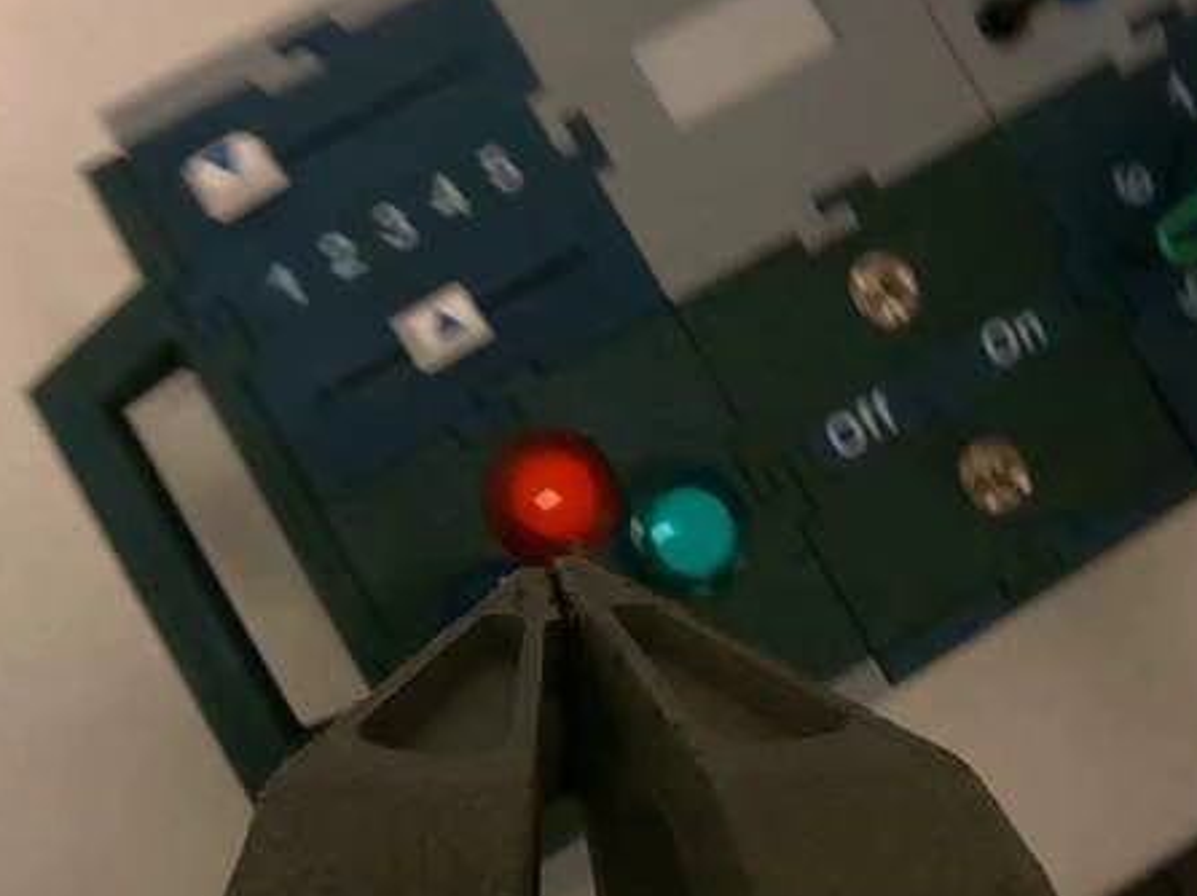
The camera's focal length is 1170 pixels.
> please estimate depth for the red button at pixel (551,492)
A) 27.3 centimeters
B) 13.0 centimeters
A) 27.3 centimeters
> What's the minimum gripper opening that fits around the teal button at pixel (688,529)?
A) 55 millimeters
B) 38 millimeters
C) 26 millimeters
C) 26 millimeters
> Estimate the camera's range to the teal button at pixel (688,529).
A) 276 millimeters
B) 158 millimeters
A) 276 millimeters
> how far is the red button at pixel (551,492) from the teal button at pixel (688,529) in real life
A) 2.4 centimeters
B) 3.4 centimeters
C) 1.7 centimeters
B) 3.4 centimeters
